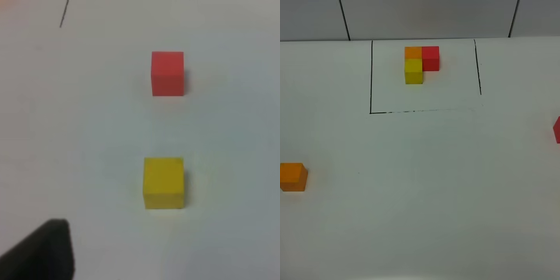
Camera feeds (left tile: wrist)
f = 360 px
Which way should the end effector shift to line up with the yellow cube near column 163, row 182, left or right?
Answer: left
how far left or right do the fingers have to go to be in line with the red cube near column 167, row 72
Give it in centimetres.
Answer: left: 0.9 centimeters
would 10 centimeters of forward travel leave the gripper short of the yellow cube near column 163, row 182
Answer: yes
